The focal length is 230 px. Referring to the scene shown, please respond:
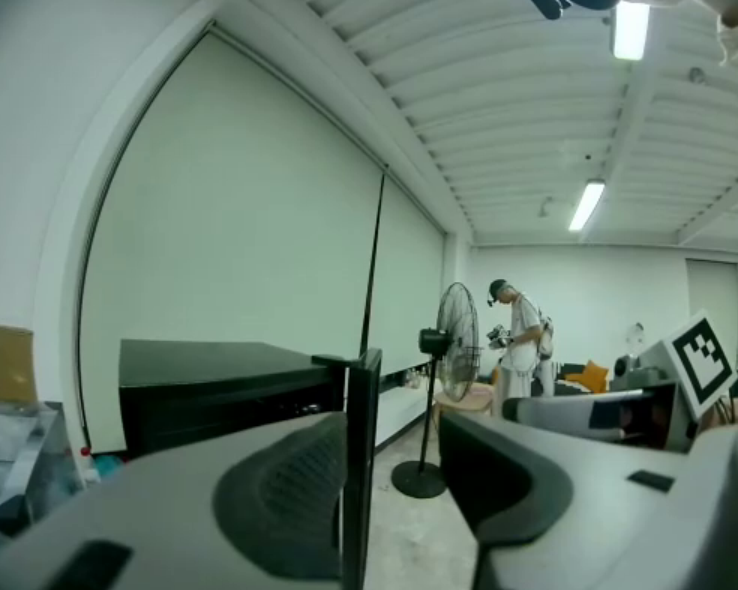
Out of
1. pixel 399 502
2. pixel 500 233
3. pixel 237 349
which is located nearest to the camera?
pixel 237 349

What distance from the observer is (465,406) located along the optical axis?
1.694 m

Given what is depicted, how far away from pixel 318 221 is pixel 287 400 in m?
1.219

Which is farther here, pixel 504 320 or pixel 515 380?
pixel 504 320

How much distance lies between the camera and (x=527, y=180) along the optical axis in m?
2.126

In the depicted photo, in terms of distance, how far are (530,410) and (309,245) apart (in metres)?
1.398

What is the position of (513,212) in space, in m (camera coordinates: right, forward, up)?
(2.119, 2.864, 1.250)

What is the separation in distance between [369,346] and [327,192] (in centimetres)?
121.4

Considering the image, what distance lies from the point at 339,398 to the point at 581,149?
277.0 cm

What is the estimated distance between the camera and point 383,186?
1965 millimetres

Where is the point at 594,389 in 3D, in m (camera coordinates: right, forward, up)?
(2.829, 1.925, -1.196)

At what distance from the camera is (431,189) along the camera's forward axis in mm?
2339

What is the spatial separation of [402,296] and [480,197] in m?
1.831

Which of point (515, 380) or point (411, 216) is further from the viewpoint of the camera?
point (411, 216)

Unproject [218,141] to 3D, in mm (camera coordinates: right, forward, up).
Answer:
(-740, 883, 737)

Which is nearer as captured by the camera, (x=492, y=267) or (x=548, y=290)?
(x=548, y=290)

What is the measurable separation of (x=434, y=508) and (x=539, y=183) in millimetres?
3273

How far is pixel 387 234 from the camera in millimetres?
2054

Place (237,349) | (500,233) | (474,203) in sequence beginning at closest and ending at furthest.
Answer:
(237,349) → (474,203) → (500,233)

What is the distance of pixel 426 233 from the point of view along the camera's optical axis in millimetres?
2770

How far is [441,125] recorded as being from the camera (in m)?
1.711

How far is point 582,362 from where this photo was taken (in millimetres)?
2491

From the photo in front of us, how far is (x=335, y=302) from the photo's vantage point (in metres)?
1.566
